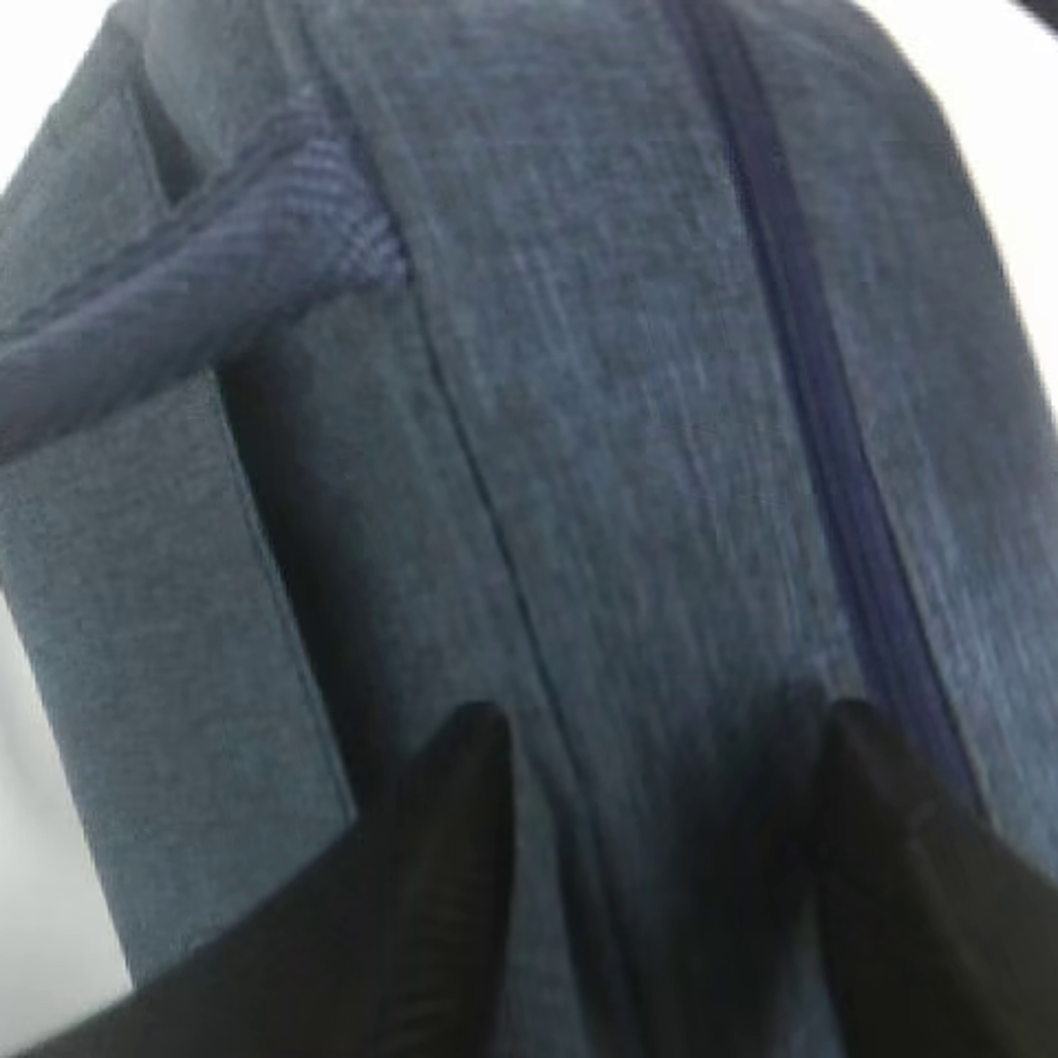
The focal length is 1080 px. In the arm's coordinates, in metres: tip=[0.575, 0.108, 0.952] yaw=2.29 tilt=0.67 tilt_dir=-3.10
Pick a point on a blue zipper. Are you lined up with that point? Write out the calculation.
Blue zipper: pixel (889, 633)
Going straight down, the gripper lands at: (671, 813)
Error right in the image ~ 0.025 m
Error up in the image ~ 0.021 m
Image right, in the arm's axes = (cos(yaw), sin(yaw)) = (cos(2.29), sin(2.29)) = (-0.659, 0.752)
Image up, in the arm's axes = (-sin(yaw), cos(yaw)) = (-0.752, -0.659)
Move = error right * image right + error up * image up = 0.025 * (-0.659, 0.752) + 0.021 * (-0.752, -0.659) = (-0.032, 0.005) m
Target = tip + move = (0.575, 0.108) + (-0.032, 0.005) = (0.543, 0.113) m
Length of the move = sqrt((-0.032)**2 + 0.005**2) = 0.032 m
Lined up (within 0.02 m)? 0.032 >= 0.02, so no
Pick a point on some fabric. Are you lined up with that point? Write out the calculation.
Fabric: pixel (521, 472)
Going straight down, the gripper lands at: (671, 813)
Error right in the image ~ -0.020 m
Error up in the image ~ 0.036 m
Image right, in the arm's axes = (cos(yaw), sin(yaw)) = (cos(2.29), sin(2.29)) = (-0.659, 0.752)
Image up, in the arm's axes = (-sin(yaw), cos(yaw)) = (-0.752, -0.659)
Move = error right * image right + error up * image up = -0.020 * (-0.659, 0.752) + 0.036 * (-0.752, -0.659) = (-0.014, -0.039) m
Target = tip + move = (0.575, 0.108) + (-0.014, -0.039) = (0.561, 0.069) m
Length of the move = sqrt((-0.014)**2 + (-0.039)**2) = 0.041 m
Lined up (within 0.02 m)? 0.041 >= 0.02, so no
